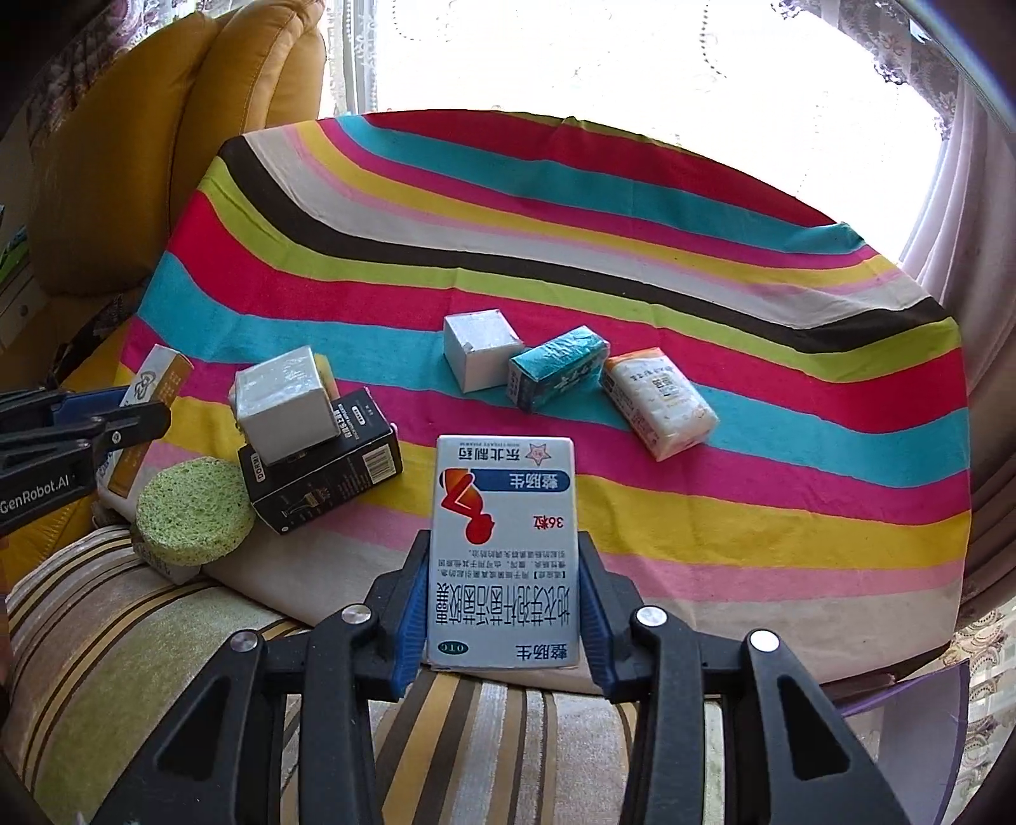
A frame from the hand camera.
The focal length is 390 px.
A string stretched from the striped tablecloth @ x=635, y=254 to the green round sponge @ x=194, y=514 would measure 50.0 centimetres.
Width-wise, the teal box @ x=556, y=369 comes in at 3.4 centimetres.
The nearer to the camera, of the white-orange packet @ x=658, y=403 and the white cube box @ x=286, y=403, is the white cube box.
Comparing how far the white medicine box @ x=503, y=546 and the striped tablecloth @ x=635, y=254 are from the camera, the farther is the striped tablecloth.
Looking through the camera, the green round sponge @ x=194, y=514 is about 15.7 centimetres away.
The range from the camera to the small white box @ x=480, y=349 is 23.7 centimetres.
